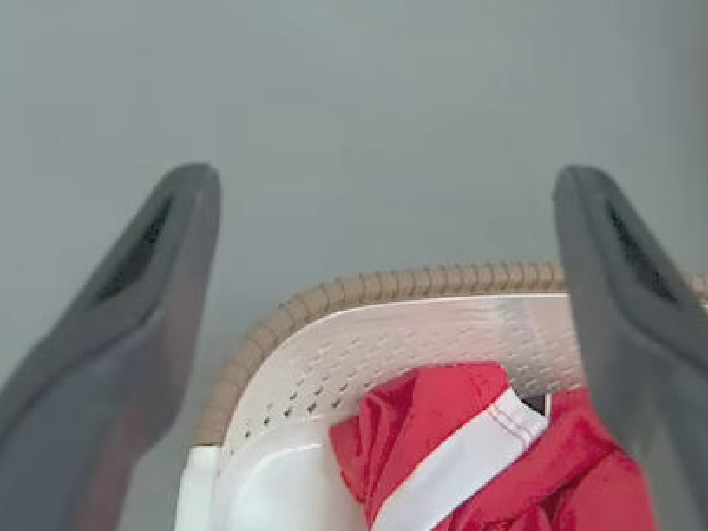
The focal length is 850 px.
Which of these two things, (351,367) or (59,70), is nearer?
(351,367)

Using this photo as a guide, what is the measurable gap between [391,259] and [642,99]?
23.0cm

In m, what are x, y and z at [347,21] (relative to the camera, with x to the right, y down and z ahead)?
(-0.004, -0.153, 0.518)

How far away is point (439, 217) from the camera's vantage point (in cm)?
48.9

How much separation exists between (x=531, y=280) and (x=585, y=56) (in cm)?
30.0

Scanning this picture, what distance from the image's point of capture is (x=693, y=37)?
23.80 inches

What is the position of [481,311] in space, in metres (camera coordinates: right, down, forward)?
(0.050, 0.018, 0.340)

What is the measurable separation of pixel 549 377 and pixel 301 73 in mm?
224

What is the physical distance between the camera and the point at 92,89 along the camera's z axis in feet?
1.485

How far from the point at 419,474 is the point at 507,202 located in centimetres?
20.3

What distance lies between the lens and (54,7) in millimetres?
461

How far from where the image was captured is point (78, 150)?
43.9cm

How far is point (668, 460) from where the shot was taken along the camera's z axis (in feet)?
0.253

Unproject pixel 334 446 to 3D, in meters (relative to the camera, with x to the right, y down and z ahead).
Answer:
(-0.009, 0.079, 0.387)

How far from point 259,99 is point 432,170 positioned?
0.361ft

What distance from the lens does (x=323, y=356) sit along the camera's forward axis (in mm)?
349

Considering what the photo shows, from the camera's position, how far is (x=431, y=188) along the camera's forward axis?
49.4 centimetres

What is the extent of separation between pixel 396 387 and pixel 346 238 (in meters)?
0.110

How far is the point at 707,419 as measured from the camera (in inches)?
2.95

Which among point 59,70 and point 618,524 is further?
point 59,70
